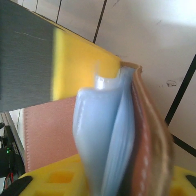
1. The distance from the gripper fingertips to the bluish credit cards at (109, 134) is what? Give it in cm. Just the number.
3.2
